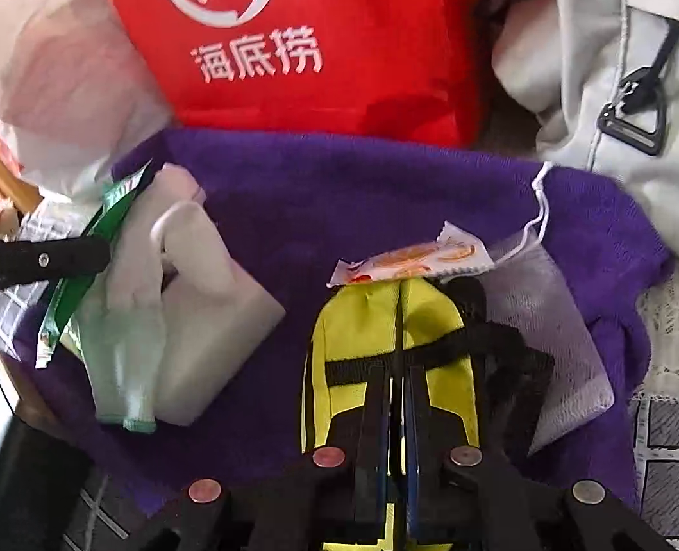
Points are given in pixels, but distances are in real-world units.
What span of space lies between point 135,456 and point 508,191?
0.736ft

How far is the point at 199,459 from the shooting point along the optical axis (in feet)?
0.544

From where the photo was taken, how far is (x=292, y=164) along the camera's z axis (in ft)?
0.776

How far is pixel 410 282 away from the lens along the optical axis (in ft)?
0.482

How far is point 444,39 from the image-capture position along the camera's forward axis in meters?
0.154

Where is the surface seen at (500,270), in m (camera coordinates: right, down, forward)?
(0.074, -0.003, 0.172)

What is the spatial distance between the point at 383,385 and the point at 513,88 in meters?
0.160

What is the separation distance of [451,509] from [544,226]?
5.69 inches

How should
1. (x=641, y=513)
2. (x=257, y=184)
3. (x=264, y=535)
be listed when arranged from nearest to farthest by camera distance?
(x=264, y=535), (x=641, y=513), (x=257, y=184)

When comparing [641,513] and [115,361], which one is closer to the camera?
[641,513]

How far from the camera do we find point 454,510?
0.064 metres

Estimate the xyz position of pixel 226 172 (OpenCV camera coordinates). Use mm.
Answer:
(-80, -71, 263)

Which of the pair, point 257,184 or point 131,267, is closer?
point 131,267

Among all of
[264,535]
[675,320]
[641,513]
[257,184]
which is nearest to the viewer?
[264,535]

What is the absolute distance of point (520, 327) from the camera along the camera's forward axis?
0.148 metres

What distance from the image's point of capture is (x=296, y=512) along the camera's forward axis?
0.063m

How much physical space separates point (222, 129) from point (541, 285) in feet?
0.770

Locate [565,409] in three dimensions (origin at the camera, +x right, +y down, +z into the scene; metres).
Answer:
(0.075, 0.046, 0.113)

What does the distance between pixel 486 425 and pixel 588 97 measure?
15.1 cm

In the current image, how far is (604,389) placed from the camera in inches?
4.20

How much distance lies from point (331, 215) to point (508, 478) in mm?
180

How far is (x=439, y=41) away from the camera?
155 mm
